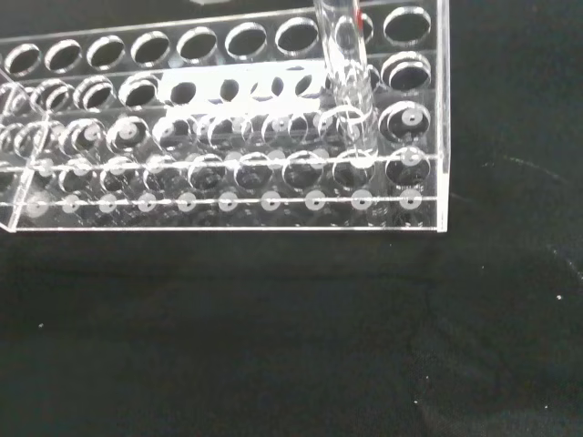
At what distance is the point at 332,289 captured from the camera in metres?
0.265

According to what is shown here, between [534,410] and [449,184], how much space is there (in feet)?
0.355

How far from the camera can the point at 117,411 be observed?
10.33 inches

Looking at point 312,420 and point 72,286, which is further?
point 72,286

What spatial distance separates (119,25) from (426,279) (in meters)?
0.265

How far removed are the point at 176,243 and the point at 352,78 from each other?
130mm

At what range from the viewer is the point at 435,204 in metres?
0.245

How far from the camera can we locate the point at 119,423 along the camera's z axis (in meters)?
0.260

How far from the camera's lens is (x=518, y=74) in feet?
0.960

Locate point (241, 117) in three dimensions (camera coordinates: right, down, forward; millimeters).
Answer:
(-25, -48, 265)

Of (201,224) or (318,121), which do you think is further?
(201,224)

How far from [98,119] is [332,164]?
0.116m

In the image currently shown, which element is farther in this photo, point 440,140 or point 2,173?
point 2,173

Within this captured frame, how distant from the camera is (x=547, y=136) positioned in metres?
0.274

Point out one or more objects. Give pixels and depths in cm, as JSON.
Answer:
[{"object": "test tube", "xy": [351, 90], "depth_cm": 23.0}]

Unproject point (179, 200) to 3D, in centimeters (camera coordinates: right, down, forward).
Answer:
(-5.8, -0.9, 28.4)

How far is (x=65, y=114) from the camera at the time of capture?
0.919ft

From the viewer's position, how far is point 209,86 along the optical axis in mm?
257
